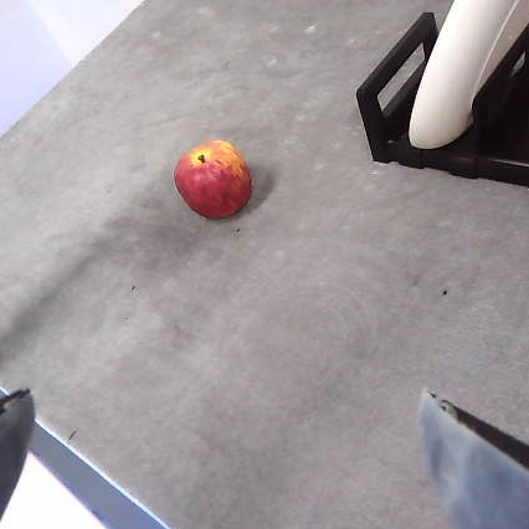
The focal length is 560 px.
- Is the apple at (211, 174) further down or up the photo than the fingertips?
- The apple at (211, 174) is further up in the photo.
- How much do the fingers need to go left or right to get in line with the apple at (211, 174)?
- Around 1.0 in to the left.
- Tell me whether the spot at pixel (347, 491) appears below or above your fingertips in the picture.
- In the picture, the spot at pixel (347, 491) is below the fingertips.
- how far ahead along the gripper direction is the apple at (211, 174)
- Still 16.6 in.
